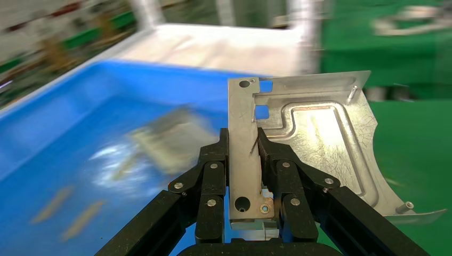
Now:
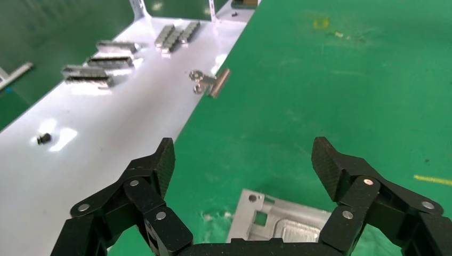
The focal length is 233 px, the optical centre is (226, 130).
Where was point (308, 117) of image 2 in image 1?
out of view
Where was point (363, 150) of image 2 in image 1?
out of view
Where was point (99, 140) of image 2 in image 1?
out of view
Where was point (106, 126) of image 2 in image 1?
out of view
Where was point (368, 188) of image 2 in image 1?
on the gripper
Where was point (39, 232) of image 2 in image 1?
out of view
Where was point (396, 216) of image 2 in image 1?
on the gripper
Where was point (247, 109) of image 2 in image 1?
out of view
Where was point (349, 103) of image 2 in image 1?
out of view
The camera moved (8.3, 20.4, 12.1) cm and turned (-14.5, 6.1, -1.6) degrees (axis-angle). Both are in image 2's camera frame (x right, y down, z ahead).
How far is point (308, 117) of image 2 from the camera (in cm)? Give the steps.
In image 1: out of view, so can't triangulate
Depth ≈ 32.5 cm
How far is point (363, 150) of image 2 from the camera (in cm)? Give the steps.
In image 1: out of view, so can't triangulate
Depth ≈ 28.4 cm
